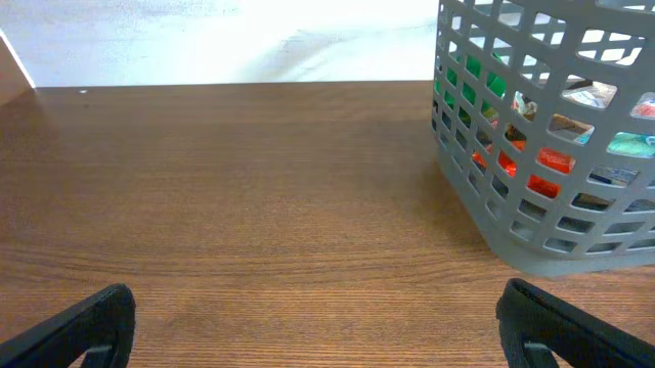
How far is point (317, 242) from me, looking through this camera?
0.31 metres
In this image, which is closer: point (592, 73) or point (203, 200)?
point (592, 73)
Could you tell me how far apart point (567, 293) and point (317, 242) really are?
0.21 metres
How far is point (45, 273) located from point (89, 142)?
0.23 metres
Is point (89, 142) at a shallower depth than point (140, 255)? True or false?
false
Can you tell how far point (45, 273) is from the camera?
0.29 metres
Along the viewing direction, how far away is point (567, 293)?
0.26 metres
